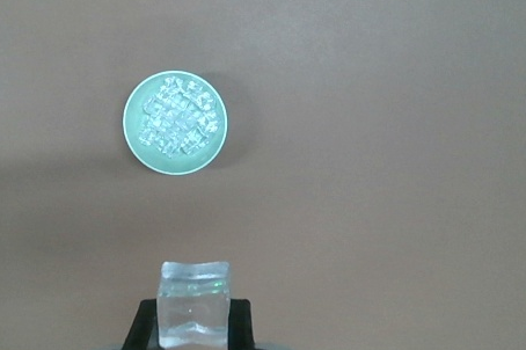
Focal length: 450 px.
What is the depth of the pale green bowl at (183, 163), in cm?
59.0
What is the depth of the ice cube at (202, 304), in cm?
14.8
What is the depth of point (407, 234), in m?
0.653
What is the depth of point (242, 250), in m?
0.659
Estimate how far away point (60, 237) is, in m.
0.658
